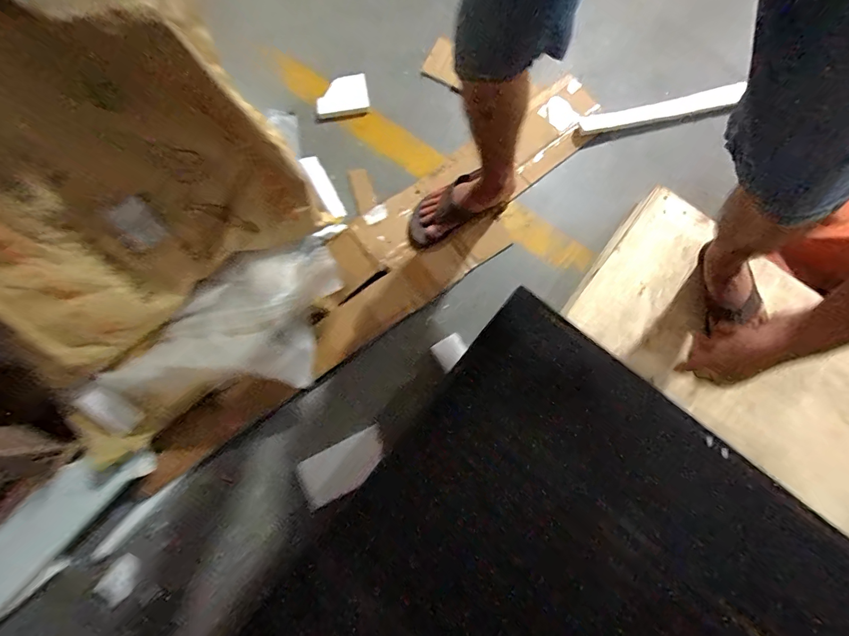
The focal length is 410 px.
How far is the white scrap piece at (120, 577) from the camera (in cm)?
79.1
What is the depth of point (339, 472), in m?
0.833
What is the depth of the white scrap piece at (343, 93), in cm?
103.6
